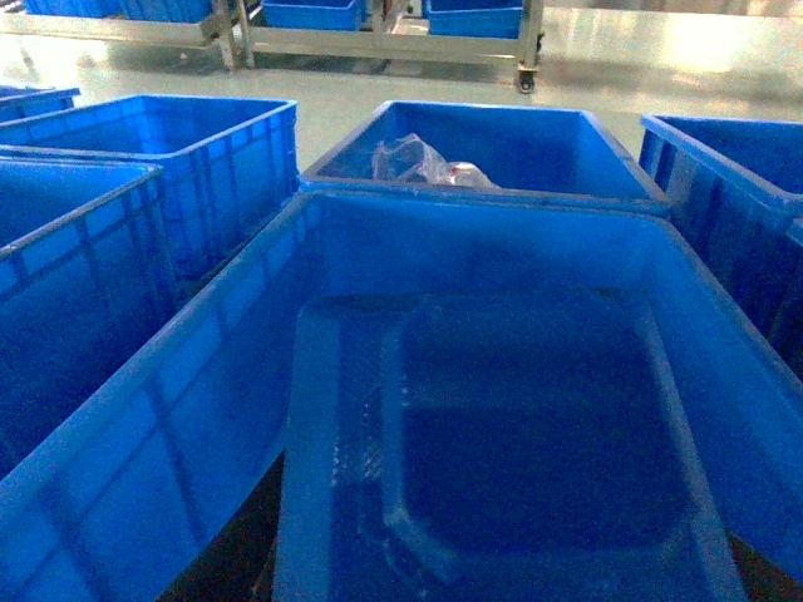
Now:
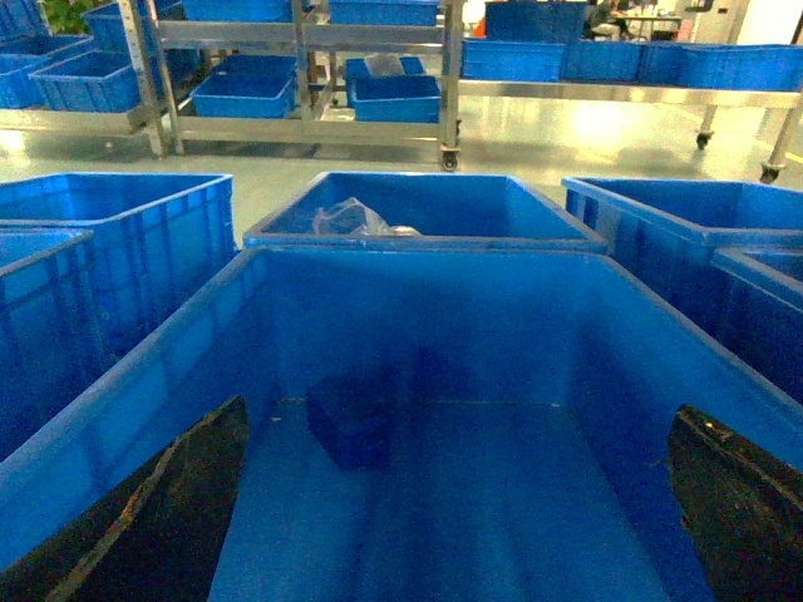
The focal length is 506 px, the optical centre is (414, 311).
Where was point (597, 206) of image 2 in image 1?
[675, 153]
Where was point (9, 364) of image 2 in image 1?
[93, 292]
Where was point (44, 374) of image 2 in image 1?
[122, 301]
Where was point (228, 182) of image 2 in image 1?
[293, 109]
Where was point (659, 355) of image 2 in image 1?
[702, 338]
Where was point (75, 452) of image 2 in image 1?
[140, 398]
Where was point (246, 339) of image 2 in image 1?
[298, 284]
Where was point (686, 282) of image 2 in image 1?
[757, 251]
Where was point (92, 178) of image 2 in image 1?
[165, 101]
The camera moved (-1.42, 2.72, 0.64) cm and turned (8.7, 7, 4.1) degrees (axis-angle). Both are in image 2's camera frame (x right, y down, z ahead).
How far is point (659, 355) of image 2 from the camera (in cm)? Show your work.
Match in image 1: (702, 338)
Lens distortion: small
With the camera's turn undone = (702, 338) rotated by (-8.7, -7, -4.1) degrees = (633, 395)
Disparity in y = 395 − 355 = 40 px
Pixels from centre = 395 − 311 = 84 px
Depth = (focal length × move down − pixels from centre × move ahead) ÷ disparity = (506 × 2.72 − 84 × 0.64) ÷ 40 = (1376.32 − 53.76) ÷ 40 = 1322.56 ÷ 40 = 33.1 cm
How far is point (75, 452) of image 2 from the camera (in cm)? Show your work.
Match in image 1: (140, 398)
Lens distortion: small
With the camera's turn undone = (140, 398) rotated by (-8.7, -7, -4.1) degrees = (50, 515)
Disparity in y = 515 − 452 = 63 px
Pixels from centre = 515 − 311 = 204 px
Depth = (focal length × move down − pixels from centre × move ahead) ÷ disparity = (506 × 2.72 − 204 × 0.64) ÷ 63 = (1376.32 − 130.56) ÷ 63 = 1245.76 ÷ 63 = 19.8 cm
